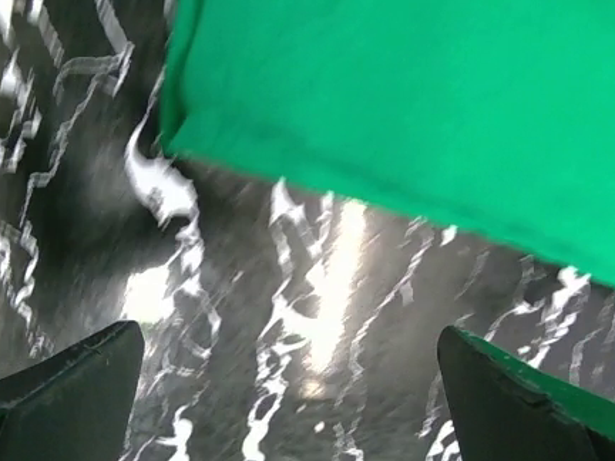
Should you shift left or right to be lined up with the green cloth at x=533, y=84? right
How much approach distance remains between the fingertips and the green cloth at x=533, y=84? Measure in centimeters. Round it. 14
